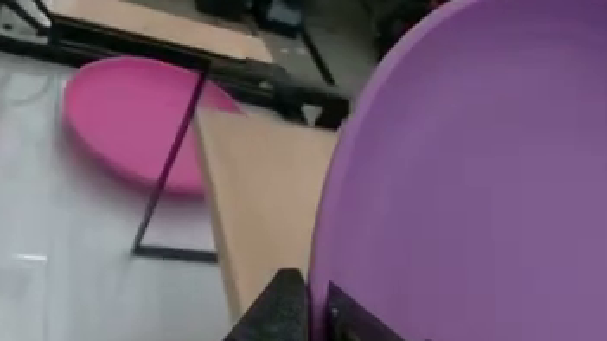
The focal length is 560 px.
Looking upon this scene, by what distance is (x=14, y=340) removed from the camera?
32.8cm

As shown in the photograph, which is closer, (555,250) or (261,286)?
(555,250)

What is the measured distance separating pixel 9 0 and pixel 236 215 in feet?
1.277

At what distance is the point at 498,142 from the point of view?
0.504ft

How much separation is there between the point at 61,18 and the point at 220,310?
0.373m

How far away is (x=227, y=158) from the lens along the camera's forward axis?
32.3cm

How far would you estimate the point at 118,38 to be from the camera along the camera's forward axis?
60.9 cm

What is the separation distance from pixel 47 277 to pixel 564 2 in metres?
0.349

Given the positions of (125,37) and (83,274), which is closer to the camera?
(83,274)

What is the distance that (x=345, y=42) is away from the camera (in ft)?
10.349

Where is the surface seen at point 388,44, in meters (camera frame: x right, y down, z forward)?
(0.467, -0.710, 3.256)

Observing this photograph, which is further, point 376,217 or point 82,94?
point 82,94

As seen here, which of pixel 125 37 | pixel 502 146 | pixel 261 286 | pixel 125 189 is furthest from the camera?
pixel 125 37

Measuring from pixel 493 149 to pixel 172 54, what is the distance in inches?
21.27

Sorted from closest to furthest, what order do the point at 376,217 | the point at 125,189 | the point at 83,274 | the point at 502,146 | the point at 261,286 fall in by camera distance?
the point at 376,217 < the point at 502,146 < the point at 261,286 < the point at 83,274 < the point at 125,189

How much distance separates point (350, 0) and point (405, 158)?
12.314 ft

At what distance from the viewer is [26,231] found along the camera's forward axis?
391 millimetres

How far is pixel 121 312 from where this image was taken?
38.0 centimetres

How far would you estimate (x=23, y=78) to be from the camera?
1.684 ft

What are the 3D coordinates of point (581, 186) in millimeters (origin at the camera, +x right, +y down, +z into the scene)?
(76, 5, 162)

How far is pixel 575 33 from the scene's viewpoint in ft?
0.534

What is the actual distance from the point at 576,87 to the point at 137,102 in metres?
0.456

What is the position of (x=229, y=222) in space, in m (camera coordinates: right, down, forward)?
(-0.039, 0.027, 0.284)
